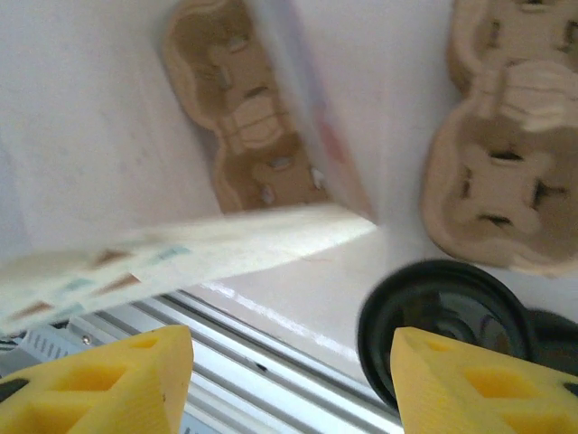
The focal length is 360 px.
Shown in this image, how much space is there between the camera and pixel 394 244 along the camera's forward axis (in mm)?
298

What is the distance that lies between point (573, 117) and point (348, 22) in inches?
7.72

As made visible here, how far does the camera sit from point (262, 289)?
330 mm

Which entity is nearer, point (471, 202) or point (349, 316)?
point (471, 202)

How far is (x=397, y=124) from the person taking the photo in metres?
0.301

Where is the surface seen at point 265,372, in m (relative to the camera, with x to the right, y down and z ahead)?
(-0.020, 0.142, 0.325)

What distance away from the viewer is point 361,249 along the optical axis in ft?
1.003

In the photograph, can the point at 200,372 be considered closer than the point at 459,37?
No

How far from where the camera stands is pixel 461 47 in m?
0.222

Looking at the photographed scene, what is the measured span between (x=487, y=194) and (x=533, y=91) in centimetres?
7.1

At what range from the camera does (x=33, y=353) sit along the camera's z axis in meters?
0.404

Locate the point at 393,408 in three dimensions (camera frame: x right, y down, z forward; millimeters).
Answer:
(55, 100, 184)

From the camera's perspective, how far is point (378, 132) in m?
0.305

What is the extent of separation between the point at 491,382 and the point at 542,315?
234 mm

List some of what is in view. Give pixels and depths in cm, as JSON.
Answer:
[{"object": "loose lid", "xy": [553, 334], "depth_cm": 23.1}, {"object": "rail", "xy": [226, 353], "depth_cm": 33.5}]

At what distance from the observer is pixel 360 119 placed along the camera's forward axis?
0.309 meters

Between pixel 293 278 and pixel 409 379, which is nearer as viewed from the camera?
pixel 409 379
